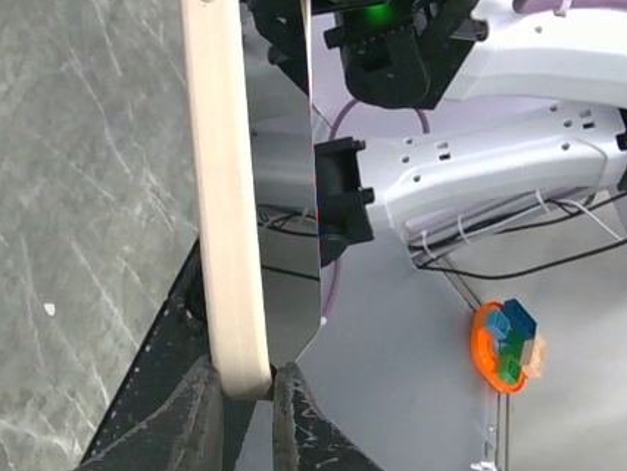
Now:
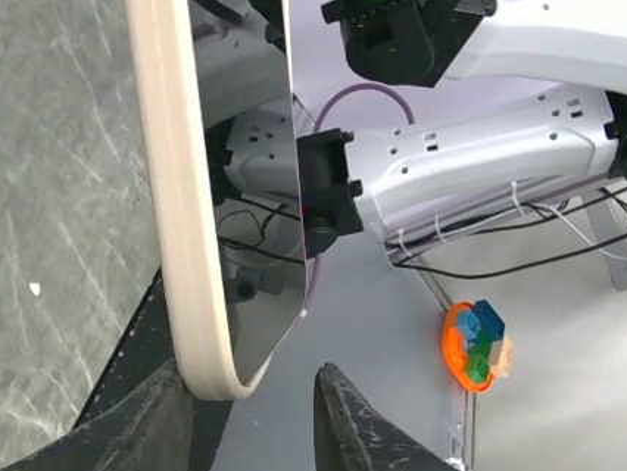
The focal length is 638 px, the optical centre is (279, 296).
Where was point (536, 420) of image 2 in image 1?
[577, 419]
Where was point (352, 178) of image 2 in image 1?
[364, 186]
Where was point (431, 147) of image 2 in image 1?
[444, 156]
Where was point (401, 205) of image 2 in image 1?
[413, 213]
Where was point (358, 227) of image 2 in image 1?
[369, 235]
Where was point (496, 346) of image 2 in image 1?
[528, 346]
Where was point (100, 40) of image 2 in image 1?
[110, 61]
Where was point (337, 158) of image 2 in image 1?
[349, 166]
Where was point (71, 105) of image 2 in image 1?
[82, 126]
